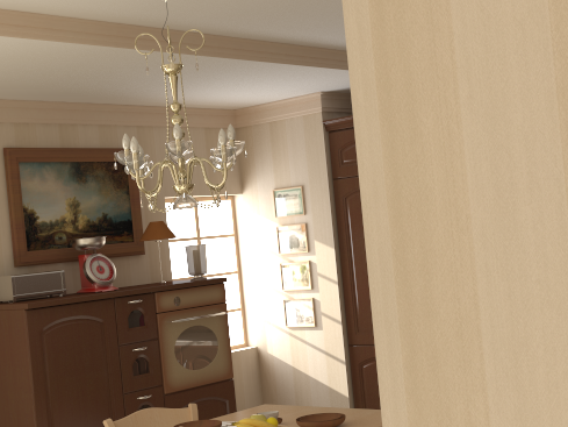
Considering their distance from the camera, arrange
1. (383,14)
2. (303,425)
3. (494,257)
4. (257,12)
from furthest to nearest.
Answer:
(257,12)
(303,425)
(383,14)
(494,257)

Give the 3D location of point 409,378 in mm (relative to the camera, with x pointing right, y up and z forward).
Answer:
(202, -265, 1654)

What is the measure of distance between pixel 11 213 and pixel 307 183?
208 cm

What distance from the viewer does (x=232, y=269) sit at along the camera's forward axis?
746 cm

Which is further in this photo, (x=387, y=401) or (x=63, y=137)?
(x=63, y=137)

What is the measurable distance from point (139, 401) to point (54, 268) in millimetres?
954

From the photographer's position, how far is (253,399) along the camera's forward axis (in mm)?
7300

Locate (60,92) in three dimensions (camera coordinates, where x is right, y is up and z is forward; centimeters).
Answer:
(-126, 68, 583)

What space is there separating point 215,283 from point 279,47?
5.30ft

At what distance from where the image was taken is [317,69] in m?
5.91

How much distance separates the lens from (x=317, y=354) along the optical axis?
23.0 feet

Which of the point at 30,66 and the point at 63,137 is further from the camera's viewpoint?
the point at 63,137

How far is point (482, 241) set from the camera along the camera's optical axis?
1558 millimetres

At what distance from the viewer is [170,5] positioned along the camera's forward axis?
14.6 feet

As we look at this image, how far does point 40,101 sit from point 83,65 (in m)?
1.08

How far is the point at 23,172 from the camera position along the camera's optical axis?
5.97 m

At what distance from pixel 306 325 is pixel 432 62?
5.56m

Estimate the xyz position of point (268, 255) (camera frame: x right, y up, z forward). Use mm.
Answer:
(-107, -296, 7266)

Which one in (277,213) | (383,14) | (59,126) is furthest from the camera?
(277,213)

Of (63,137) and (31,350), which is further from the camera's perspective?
(63,137)

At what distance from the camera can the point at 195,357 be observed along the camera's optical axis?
6240 millimetres

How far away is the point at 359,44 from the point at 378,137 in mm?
156

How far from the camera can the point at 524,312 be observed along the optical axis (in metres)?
1.52
